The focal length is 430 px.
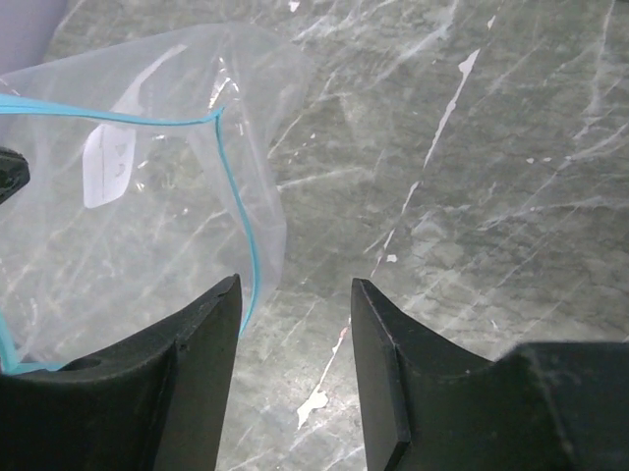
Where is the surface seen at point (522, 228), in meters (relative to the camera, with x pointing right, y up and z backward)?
(0.146, 0.005, -0.299)

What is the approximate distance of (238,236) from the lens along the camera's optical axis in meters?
0.386

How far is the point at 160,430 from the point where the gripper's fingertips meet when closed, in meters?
0.081

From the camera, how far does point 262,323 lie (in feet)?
1.189

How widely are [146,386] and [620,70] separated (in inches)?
13.99

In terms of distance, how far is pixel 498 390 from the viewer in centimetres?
4.0

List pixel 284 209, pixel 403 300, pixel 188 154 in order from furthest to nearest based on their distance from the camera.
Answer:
pixel 188 154 → pixel 284 209 → pixel 403 300

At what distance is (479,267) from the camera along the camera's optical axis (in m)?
0.306

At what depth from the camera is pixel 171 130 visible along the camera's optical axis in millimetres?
434

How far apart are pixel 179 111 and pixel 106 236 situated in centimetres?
15.2

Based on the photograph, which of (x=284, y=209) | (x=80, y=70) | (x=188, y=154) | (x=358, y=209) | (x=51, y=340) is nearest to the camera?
(x=358, y=209)

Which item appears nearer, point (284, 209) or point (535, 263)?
point (535, 263)

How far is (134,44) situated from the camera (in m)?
0.475

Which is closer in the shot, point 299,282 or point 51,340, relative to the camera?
point 299,282

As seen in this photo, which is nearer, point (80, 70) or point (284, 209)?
point (284, 209)

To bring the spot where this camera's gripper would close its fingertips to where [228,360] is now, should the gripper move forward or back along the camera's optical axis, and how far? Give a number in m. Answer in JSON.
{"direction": "back", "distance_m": 0.023}

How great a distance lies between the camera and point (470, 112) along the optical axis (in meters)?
0.325

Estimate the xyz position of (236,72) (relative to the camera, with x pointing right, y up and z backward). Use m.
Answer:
(-0.077, 0.160, -0.415)

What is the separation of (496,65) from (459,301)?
182mm

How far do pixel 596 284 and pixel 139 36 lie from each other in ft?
1.635

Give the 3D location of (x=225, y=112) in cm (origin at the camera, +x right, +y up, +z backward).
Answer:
(-8.7, 11.9, -41.2)

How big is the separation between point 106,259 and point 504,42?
0.418 m

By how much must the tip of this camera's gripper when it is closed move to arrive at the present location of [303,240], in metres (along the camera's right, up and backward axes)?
(-0.004, 0.013, -0.211)

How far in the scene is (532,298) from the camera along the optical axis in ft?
0.954

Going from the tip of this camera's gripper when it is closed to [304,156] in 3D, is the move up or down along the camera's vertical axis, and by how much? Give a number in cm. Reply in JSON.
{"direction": "up", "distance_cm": 8.7}

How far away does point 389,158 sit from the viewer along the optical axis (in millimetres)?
344

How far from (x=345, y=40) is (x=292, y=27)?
5.8 cm
